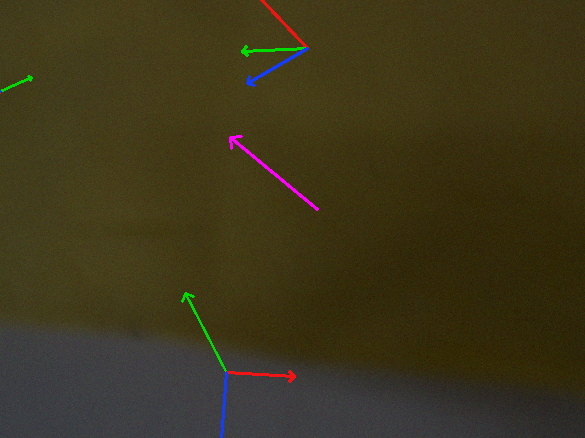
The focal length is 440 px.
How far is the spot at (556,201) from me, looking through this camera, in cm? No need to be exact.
13

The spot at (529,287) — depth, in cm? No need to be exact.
13

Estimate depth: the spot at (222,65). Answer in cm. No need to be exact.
17

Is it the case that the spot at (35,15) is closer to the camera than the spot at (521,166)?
No

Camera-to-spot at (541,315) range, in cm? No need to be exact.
13

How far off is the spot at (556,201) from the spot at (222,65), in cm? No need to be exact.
12

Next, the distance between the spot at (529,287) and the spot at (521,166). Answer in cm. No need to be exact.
4

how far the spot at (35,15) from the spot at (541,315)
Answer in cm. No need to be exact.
22

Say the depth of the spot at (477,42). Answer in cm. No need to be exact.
15

